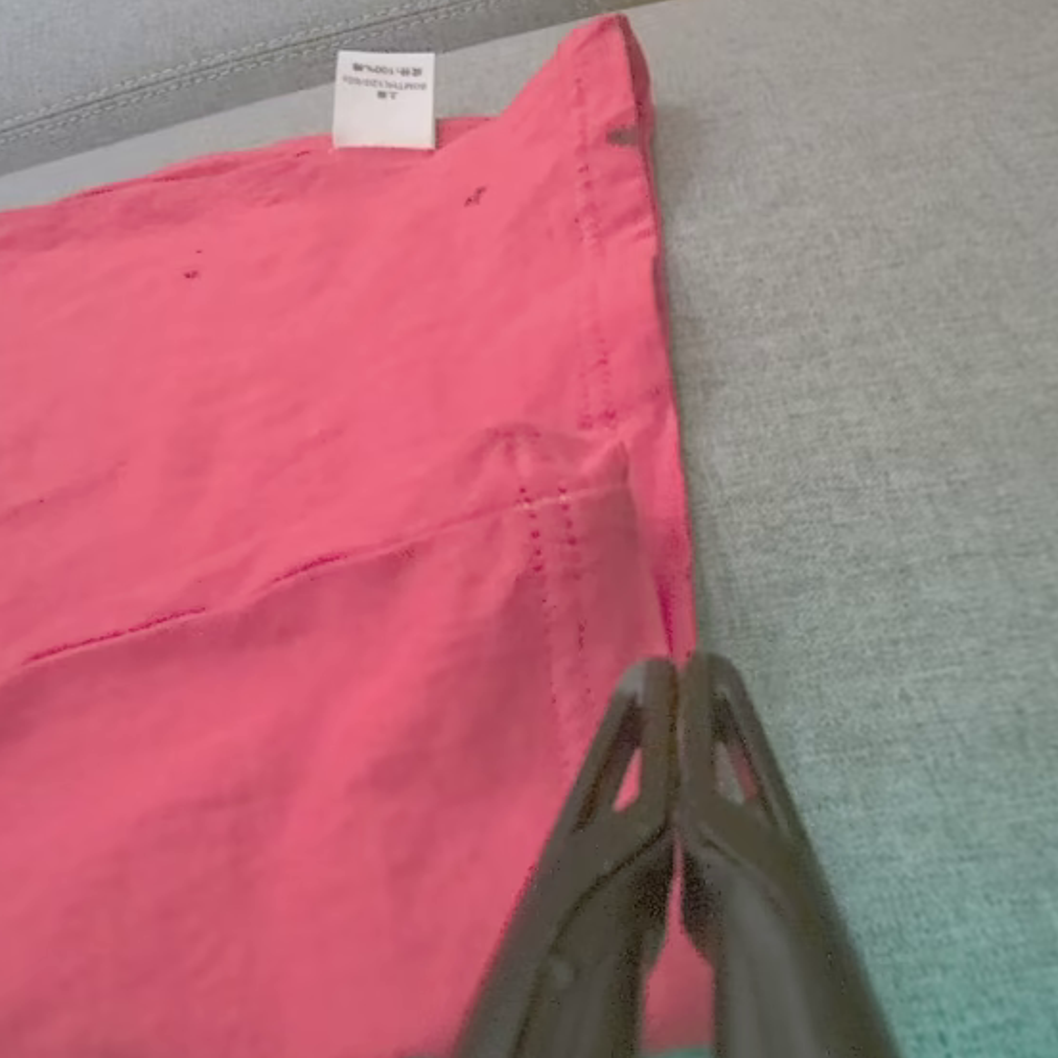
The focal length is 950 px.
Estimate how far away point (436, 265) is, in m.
0.212
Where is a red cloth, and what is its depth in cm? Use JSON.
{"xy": [167, 474], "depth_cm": 18.4}
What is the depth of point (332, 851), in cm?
12.3
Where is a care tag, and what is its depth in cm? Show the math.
Location: (380, 81)
Edge pixels: (335, 99), (432, 101)
Size in pixels = √((432 − 335)² + (101 − 99)²) = 97 px
Real size ≈ 2.5 cm
Depth = focal length × real size ÷ size in pixels = 950 × 2.5 ÷ 97 = 24.5 cm
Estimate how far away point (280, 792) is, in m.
0.129
